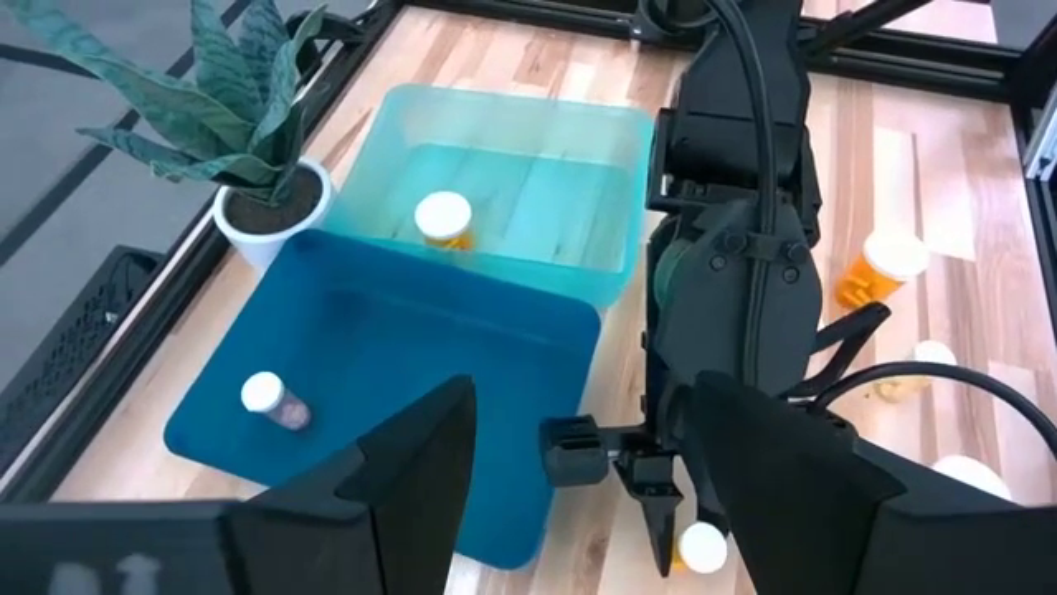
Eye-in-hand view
At a 3 cm opening, is the white cap at [441, 212] too wide for the gripper fingers?

Yes

Which side is the bottle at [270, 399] on compared to the white cap at [441, 212] in the image, right or left?

Left

On the screen, which way vertically is the bottle from the white cap at [441, 212]? Up or down?

Down

